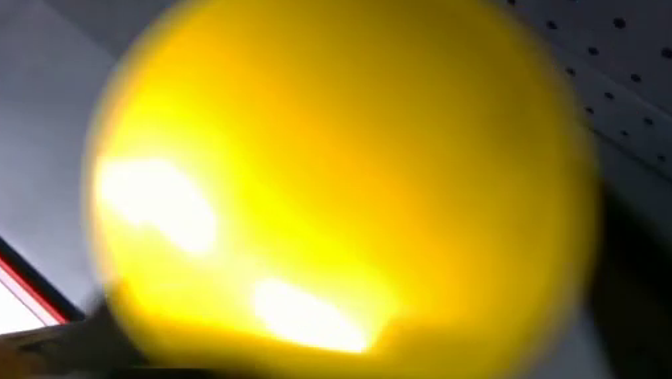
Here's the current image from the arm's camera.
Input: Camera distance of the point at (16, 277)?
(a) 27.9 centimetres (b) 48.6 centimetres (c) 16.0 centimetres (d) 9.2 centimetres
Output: (a)
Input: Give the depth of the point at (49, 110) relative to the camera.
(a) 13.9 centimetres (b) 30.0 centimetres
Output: (b)
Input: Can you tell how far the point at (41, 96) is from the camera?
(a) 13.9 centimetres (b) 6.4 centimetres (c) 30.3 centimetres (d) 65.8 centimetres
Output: (c)
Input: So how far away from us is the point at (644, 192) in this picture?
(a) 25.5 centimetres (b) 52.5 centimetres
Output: (a)
